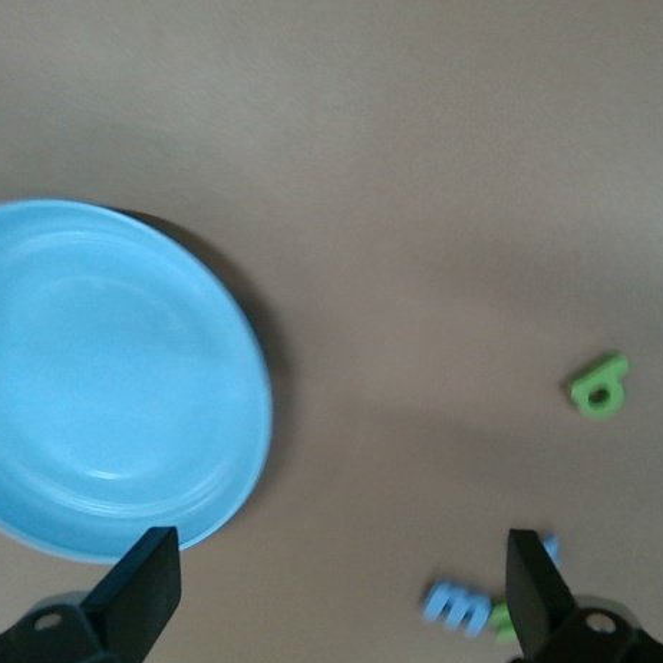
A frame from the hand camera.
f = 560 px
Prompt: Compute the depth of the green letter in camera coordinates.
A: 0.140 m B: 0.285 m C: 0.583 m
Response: B: 0.285 m

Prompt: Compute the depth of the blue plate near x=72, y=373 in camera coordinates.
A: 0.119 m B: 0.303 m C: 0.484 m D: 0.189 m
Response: B: 0.303 m

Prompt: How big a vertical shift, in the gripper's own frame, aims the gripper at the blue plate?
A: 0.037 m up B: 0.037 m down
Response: A: 0.037 m up

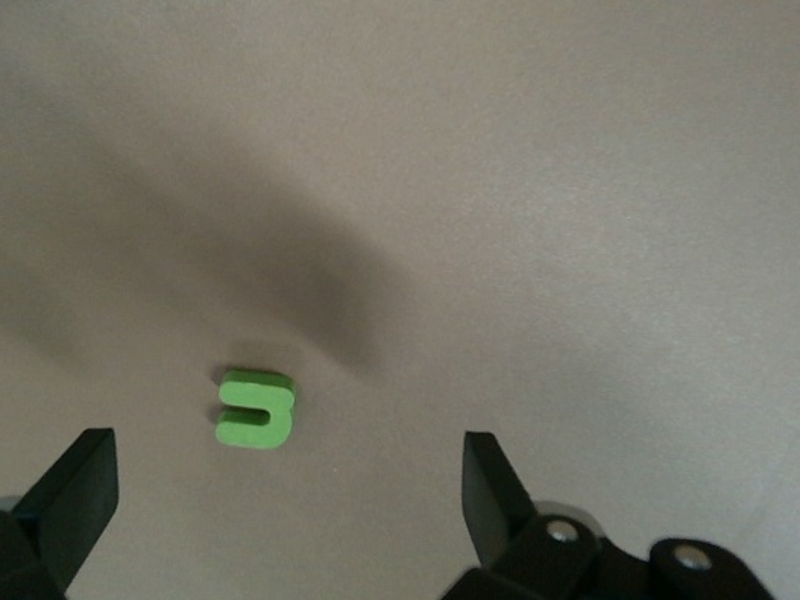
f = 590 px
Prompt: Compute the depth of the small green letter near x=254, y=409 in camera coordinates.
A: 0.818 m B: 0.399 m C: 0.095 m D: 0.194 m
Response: D: 0.194 m

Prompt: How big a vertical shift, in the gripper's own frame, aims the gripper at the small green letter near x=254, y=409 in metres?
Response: 0.004 m up

